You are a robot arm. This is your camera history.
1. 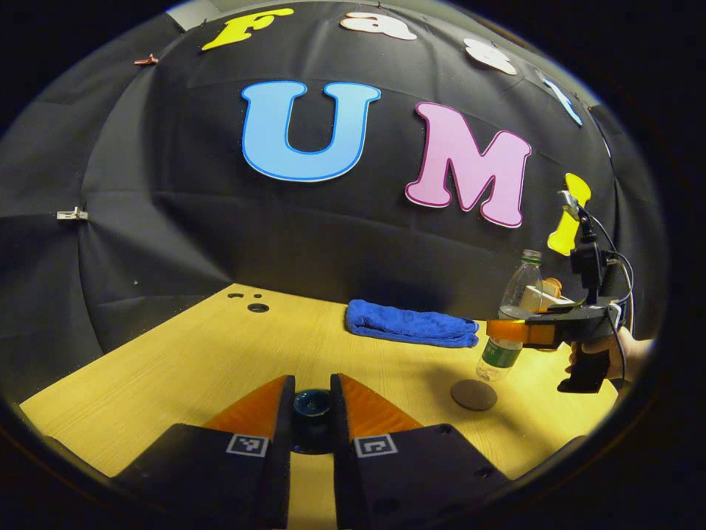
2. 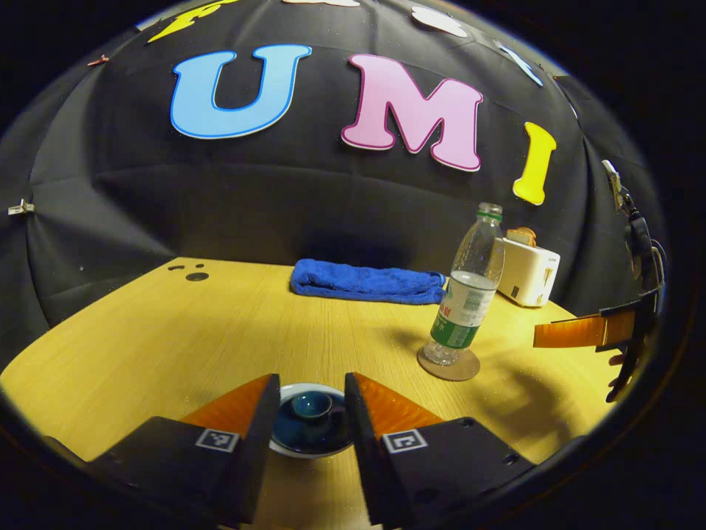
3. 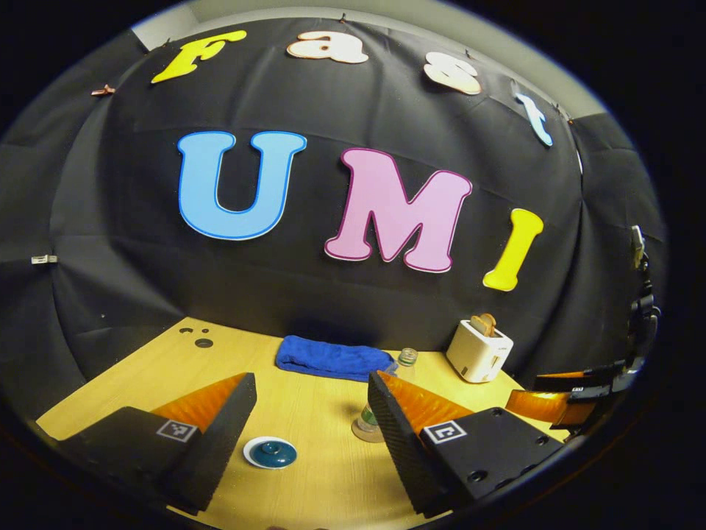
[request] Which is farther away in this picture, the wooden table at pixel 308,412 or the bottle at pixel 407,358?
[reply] The wooden table.
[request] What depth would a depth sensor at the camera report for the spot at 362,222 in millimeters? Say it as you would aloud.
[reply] Five hundred fifty-eight millimetres.
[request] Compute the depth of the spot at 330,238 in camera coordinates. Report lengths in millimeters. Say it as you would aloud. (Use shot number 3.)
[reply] Five hundred sixty-six millimetres.
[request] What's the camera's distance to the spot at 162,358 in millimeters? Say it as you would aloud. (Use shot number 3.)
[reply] Four hundred four millimetres.
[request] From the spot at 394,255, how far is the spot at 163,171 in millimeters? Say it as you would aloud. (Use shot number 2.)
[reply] Six hundred twenty-four millimetres.
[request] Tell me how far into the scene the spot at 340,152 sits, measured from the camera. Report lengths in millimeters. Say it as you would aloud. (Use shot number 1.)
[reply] Four hundred seventy-eight millimetres.
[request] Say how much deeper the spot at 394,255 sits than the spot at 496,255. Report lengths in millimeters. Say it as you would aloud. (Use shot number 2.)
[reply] Three hundred seventy-two millimetres.
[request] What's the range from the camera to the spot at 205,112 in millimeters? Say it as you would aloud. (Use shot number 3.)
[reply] Four hundred ten millimetres.
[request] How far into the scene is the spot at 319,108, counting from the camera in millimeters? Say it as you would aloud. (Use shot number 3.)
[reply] Four hundred sixty-three millimetres.
